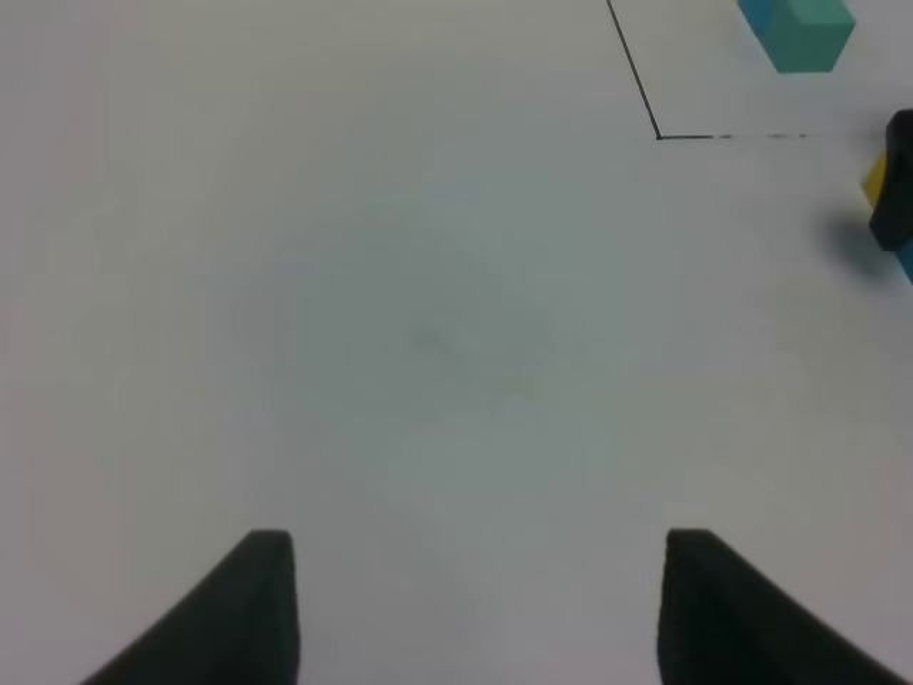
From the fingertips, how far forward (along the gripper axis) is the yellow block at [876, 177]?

About 364 mm.

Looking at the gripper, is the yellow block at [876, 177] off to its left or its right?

Right.

